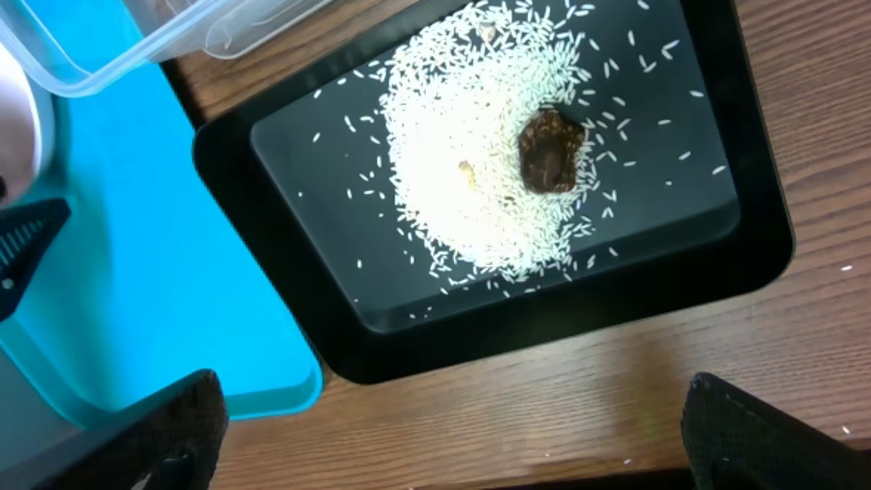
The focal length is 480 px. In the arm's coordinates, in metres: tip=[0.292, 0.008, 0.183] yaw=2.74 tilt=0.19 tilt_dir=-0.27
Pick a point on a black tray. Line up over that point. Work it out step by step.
Black tray: at (700, 237)
Where the gripper would land: (517, 140)
Offset right in the picture ≈ 0.104 m
Offset up in the picture ≈ -0.050 m
Picture right, in the arm's axes = (cos(yaw), sin(yaw)) = (cos(2.74), sin(2.74)) = (-0.920, 0.391)
Picture up, in the arm's axes = (-sin(yaw), cos(yaw)) = (-0.391, -0.920)
Move = offset right × picture right + offset up × picture up = 0.104 × (-0.920, 0.391) + (-0.050) × (-0.391, -0.920) = (-0.076, 0.087) m
New position = tip + move = (0.292, 0.008) + (-0.076, 0.087) = (0.216, 0.095) m
Length of the move = √((-0.076)² + 0.087²) = 0.116 m
Already lined up (within 0.02 m)? 0.116 ≥ 0.02, so no
